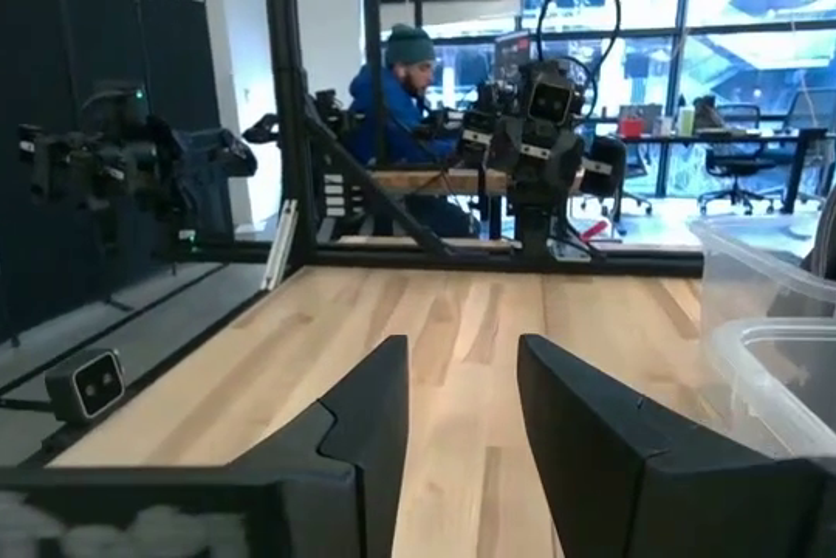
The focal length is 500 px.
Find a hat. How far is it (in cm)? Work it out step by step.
Position in the image: (407, 44)
Edges: (388, 45), (433, 42)
Apparent size = √((433 − 388)² + (45 − 42)²) = 45 px
Real size ≈ 16.1 cm
Distance from the camera = focal length × real size ÷ apparent size = 500 × 16.1 ÷ 45 = 178.9 cm
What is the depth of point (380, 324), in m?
0.59
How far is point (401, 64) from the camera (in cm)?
179.2
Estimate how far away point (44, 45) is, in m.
2.27
